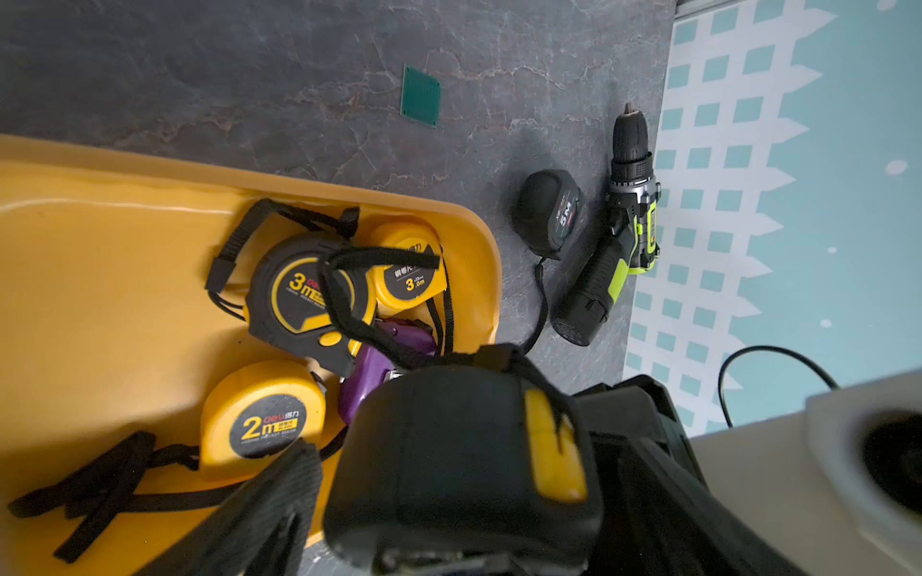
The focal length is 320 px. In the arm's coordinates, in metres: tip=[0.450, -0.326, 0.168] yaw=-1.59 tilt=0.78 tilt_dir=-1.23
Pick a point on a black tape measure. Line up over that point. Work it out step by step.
Black tape measure: at (286, 317)
Going straight down, the gripper lands at: (318, 339)
Gap right in the picture ≈ -0.015 m
Gap up in the picture ≈ 0.016 m
Picture right, in the arm's axes = (cos(yaw), sin(yaw)) = (cos(-1.59), sin(-1.59)) = (-0.019, -1.000)
Picture up, in the arm's axes = (-sin(yaw), cos(yaw)) = (1.000, -0.019)
Move = gap right × picture right + gap up × picture up = -0.015 × (-0.019, -1.000) + 0.016 × (1.000, -0.019) = (0.016, 0.015) m
Target = tip + move = (0.450, -0.326) + (0.016, 0.015) = (0.466, -0.311) m
Distance to move = √(0.016² + 0.015²) = 0.022 m
Lined up already (within 0.02 m)? 0.022 ≥ 0.02, so no
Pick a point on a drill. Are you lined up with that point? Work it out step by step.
Drill: at (625, 253)
Going straight down, the gripper lands at: (318, 339)
Gap right in the picture ≈ 0.345 m
Gap up in the picture ≈ 0.016 m
Picture right, in the arm's axes = (cos(yaw), sin(yaw)) = (cos(-1.59), sin(-1.59)) = (-0.019, -1.000)
Picture up, in the arm's axes = (-sin(yaw), cos(yaw)) = (1.000, -0.019)
Move = gap right × picture right + gap up × picture up = 0.345 × (-0.019, -1.000) + 0.016 × (1.000, -0.019) = (0.009, -0.345) m
Target = tip + move = (0.450, -0.326) + (0.009, -0.345) = (0.459, -0.671) m
Distance to move = √(0.009² + (-0.345)²) = 0.345 m
Lined up (within 0.02 m)? 0.345 ≥ 0.02, so no
